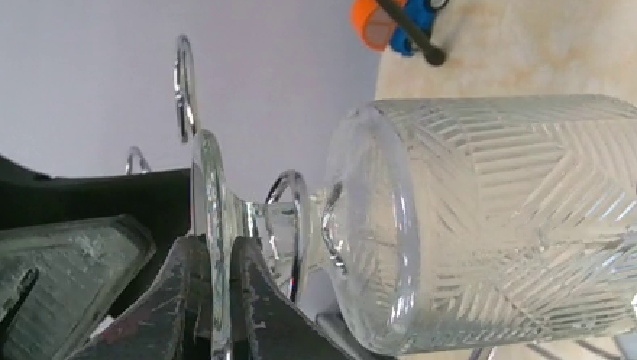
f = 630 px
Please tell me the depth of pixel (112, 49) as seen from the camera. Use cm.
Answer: Roughly 66.6 centimetres from the viewpoint.
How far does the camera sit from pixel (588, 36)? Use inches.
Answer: Estimated at 19.4 inches.
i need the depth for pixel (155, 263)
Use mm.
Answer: 201 millimetres, roughly.
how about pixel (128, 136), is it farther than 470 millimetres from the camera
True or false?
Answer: True
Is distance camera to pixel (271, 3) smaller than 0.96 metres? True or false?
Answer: True
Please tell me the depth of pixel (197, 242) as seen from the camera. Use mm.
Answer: I'd say 133 millimetres.
